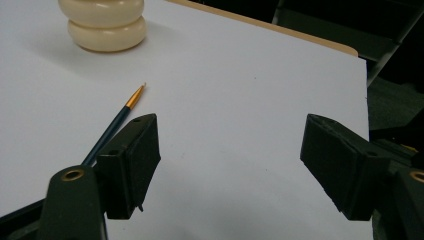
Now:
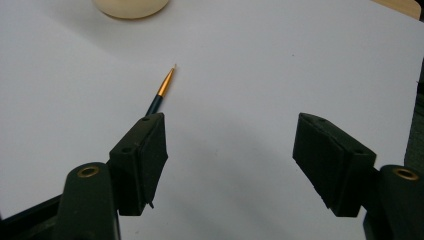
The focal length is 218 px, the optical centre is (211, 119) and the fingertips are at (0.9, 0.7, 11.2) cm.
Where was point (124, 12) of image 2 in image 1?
[101, 45]
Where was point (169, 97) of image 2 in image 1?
[137, 110]
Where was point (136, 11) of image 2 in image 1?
[112, 44]
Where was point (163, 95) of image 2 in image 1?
[131, 107]
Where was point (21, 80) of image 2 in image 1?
out of view
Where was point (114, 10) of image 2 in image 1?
[91, 43]
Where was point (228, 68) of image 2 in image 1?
[196, 87]
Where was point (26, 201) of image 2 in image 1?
out of view
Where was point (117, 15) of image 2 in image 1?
[94, 48]
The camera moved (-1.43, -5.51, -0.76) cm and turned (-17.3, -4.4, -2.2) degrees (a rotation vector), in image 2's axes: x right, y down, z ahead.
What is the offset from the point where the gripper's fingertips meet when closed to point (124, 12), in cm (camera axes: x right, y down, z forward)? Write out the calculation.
In image 1: (101, 45)
Lens distortion: small
Without the rotation = (101, 45) rotated by (17.3, 4.4, 2.2) degrees = (109, -40)
Parallax in y = -40 − 12 = -52 px
Pixels from centre = -40 − 119 = -159 px
Depth = (focal length × move down − pixels from centre × move ahead) / parallax = (218 × (-5.51) − (-159) × (-0.76)) / (-52) = (-1201.18 − 120.84) / (-52) = -1322.02 / (-52) = 25.4 cm
Right of the camera = (x − centre x) × depth / focal length = (124 − 211) × 25.4 / 218 = -10.1 cm
Down from the camera = (y − centre y) × depth / focal length = (12 − 119) × 25.4 / 218 = -12.5 cm
Offset = (right, down, depth) − fingertips = (-10.1, -12.5, 25.4) − (0.9, 0.7, 11.2) = (-11.0, -13.2, 14.2) cm
Would the fingertips close on that exact spot? no
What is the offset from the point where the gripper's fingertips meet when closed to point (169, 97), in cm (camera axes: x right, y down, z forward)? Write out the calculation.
In image 1: (137, 110)
Lens distortion: small
Without the rotation = (137, 110) rotated by (17.3, 4.4, 2.2) degrees = (153, 39)
Parallax in y = 39 − 97 = -58 px
Pixels from centre = 39 − 119 = -80 px
Depth = (focal length × move down − pixels from centre × move ahead) / parallax = (218 × (-5.51) − (-80) × (-0.76)) / (-58) = (-1201.18 − 60.8) / (-58) = -1261.98 / (-58) = 21.8 cm
Right of the camera = (x − centre x) × depth / focal length = (169 − 211) × 21.8 / 218 = -4.2 cm
Down from the camera = (y − centre y) × depth / focal length = (97 − 119) × 21.8 / 218 = -2.2 cm
Offset = (right, down, depth) − fingertips = (-4.2, -2.2, 21.8) − (0.9, 0.7, 11.2) = (-5.1, -2.9, 10.6) cm
Would the fingertips close on that exact spot? no
